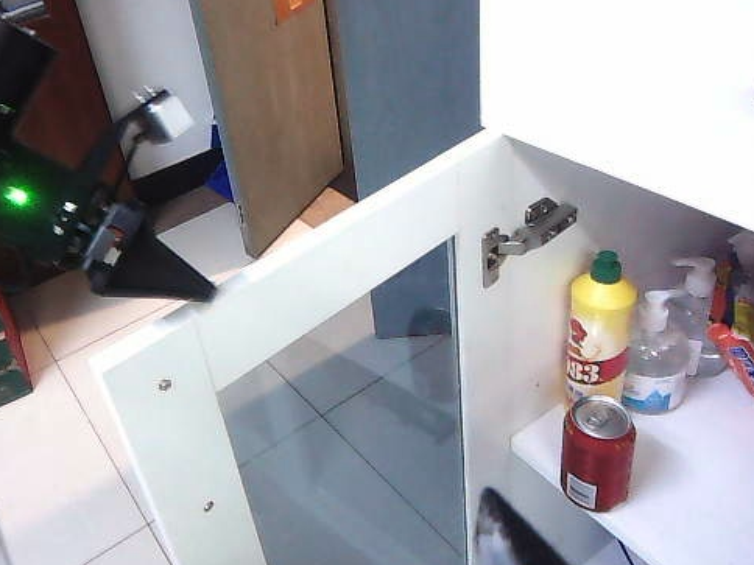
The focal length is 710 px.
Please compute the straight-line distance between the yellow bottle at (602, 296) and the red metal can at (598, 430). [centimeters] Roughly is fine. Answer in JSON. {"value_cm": 13}
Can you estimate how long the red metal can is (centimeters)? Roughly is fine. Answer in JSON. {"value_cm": 12}
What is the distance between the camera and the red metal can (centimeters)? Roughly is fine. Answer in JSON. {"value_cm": 68}
